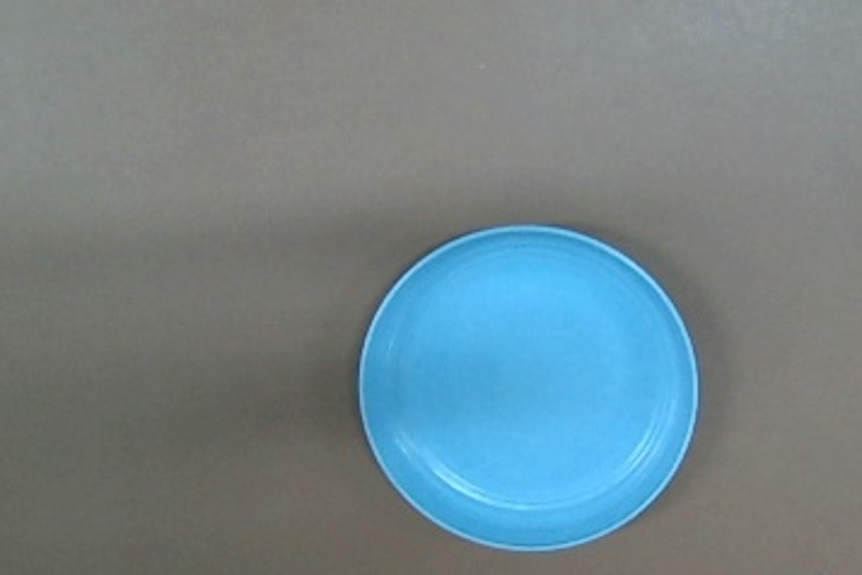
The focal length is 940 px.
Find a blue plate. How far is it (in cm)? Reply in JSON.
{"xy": [527, 375], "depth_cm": 56.1}
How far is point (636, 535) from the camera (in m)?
0.578
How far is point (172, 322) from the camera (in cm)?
56.4
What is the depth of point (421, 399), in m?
0.564
